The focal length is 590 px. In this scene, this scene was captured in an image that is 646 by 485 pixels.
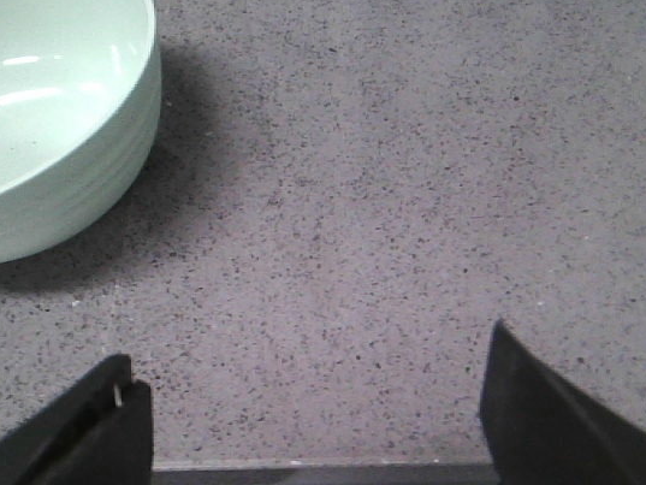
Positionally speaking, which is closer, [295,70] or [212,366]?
[212,366]

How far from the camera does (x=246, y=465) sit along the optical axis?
0.871 feet

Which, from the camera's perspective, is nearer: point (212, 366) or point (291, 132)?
point (212, 366)

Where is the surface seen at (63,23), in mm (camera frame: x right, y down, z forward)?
(-159, -134, 357)

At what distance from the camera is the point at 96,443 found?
0.091 m

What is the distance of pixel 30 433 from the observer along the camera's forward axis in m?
0.083

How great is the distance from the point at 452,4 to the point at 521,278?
0.736 feet

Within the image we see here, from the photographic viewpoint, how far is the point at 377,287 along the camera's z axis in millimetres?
309

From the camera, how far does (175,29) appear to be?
0.426 meters

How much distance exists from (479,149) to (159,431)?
0.770ft

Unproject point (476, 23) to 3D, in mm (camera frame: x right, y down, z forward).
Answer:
(107, -152, 416)

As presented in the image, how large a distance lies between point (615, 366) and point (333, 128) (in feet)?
0.659

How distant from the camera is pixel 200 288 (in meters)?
0.311

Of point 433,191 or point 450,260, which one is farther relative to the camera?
point 433,191

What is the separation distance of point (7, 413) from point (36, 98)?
0.200 m

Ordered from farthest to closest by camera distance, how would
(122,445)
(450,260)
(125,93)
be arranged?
1. (450,260)
2. (125,93)
3. (122,445)

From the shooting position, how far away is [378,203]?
1.105ft

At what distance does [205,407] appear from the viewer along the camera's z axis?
27.8cm

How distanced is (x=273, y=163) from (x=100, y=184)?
0.372ft

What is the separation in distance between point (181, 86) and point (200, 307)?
16.7cm

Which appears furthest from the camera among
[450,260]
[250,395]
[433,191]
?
[433,191]

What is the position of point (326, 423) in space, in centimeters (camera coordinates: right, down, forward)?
(0.2, 8.2, 27.3)

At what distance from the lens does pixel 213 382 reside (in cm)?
28.5
